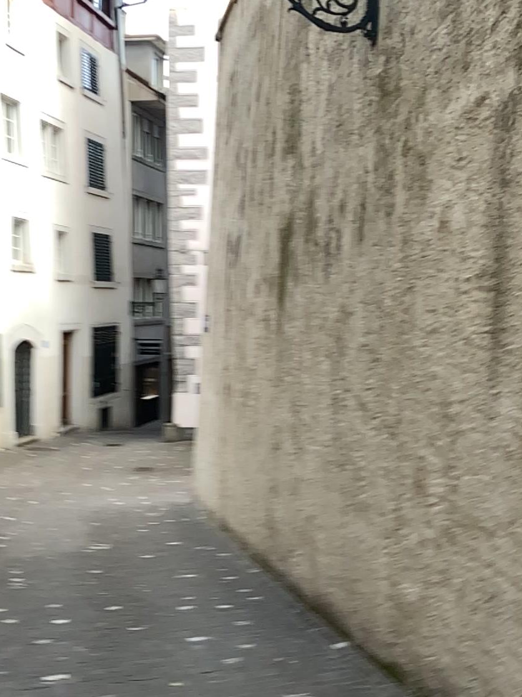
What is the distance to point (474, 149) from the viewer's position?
3.97 metres

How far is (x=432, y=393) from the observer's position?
4364mm

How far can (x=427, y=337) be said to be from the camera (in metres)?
4.46

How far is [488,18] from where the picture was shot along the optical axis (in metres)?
3.88

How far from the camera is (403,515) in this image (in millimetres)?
4712

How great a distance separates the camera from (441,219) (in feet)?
14.2

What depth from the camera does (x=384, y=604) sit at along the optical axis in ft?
16.3
